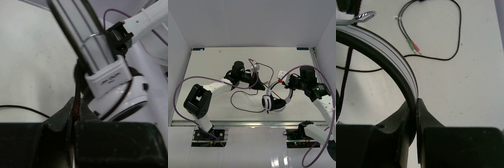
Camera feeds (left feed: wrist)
What is the direct line distance between the point at 47,60 and the earcup at 131,94 (cm)? Digits only.
29.7
What is the direct line distance between the point at 114,31 and the point at 26,79 (cm)? Digits only.
28.1
What is the direct line distance between the point at 70,58 and the point at 91,160 (cm)? Digits only.
43.6
What is the direct line distance between the point at 25,45 and the point at 89,48 (cm)? Digits only.
31.7
